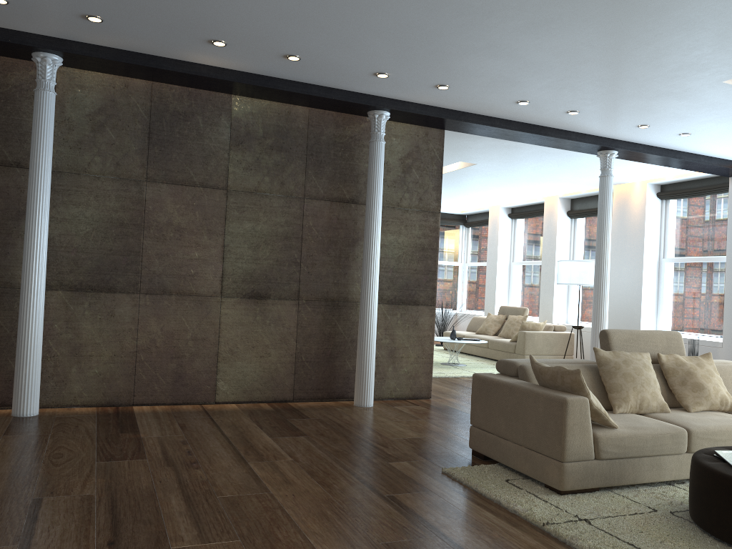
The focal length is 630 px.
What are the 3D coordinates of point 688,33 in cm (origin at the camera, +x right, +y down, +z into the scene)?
(218, -163, 429)

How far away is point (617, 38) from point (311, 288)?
3.44 metres

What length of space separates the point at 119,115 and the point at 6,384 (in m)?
2.46

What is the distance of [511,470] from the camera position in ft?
13.5

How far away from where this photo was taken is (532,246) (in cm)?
1292

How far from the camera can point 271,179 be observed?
6.10m

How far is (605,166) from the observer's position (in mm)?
7399

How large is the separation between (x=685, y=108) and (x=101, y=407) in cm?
597

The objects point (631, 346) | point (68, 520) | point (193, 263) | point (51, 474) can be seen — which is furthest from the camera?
point (193, 263)

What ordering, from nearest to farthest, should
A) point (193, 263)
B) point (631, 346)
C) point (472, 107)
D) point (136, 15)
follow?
point (136, 15) → point (631, 346) → point (193, 263) → point (472, 107)

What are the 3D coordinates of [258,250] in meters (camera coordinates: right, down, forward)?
(-1.03, -0.23, 6.06)

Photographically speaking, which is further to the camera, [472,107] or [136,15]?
[472,107]

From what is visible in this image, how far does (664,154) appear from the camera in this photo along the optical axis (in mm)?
7525

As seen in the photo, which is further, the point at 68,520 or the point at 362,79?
the point at 362,79

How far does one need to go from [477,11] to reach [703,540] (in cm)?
331

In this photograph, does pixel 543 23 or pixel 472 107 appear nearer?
pixel 543 23

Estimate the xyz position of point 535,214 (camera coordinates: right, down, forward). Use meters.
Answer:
(3.39, -1.21, 12.65)

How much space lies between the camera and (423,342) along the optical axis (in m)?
6.76

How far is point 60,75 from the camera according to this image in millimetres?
5387

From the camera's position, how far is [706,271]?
9153 millimetres

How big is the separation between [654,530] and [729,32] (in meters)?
3.24

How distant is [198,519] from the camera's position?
3.07m

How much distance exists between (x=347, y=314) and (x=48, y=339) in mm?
2706
